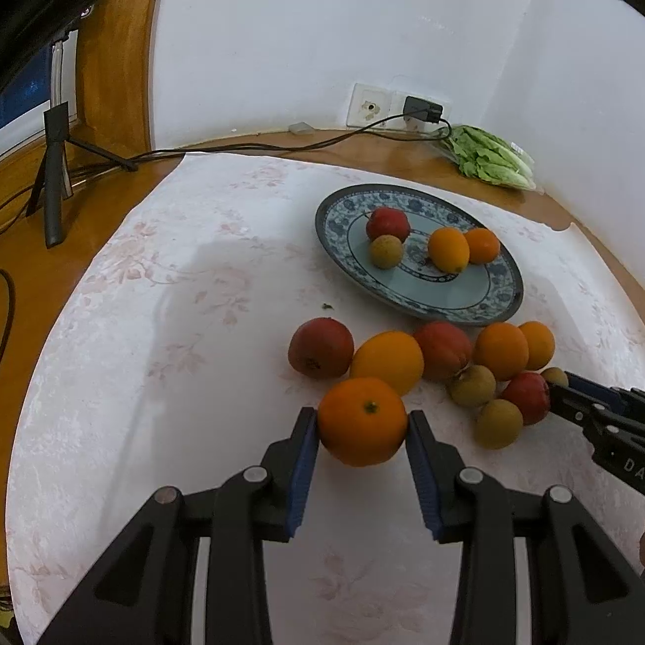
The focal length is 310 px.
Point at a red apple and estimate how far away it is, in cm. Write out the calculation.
Location: (387, 220)
Endpoints: (367, 222), (409, 225)
Size in pixels = √((409 - 367)² + (225 - 222)²) = 42 px
Real size ≈ 3.0 cm
Depth = focal length · real size / size in pixels = 310 · 3.0 / 42 = 22.1 cm
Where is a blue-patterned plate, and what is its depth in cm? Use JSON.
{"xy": [478, 296], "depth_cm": 21.8}
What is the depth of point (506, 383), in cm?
17.2
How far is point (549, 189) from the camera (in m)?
0.555
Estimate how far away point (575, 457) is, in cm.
15.9
